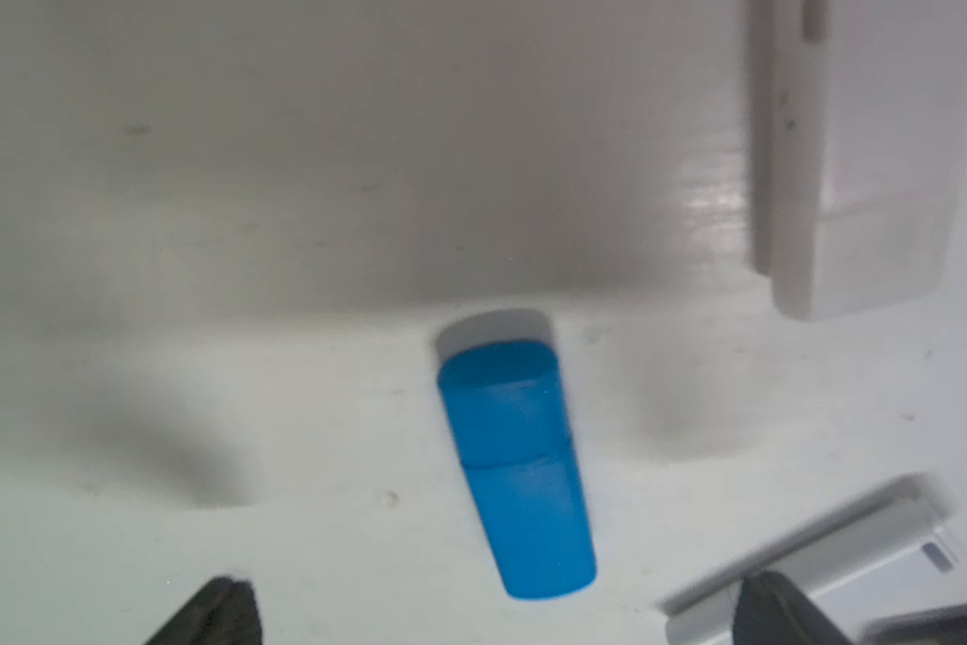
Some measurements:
(1) What lateral and vertical jog brings the TCP onto the line toward the blue drive at pixel column 503, row 380?
a) 0.000 m to the left / 0.033 m up
b) 0.000 m to the left / 0.033 m down
Solution: a) 0.000 m to the left / 0.033 m up
(2) how far forward must the claw go to be level with the blue drive at pixel column 503, row 380
Solution: 0.008 m
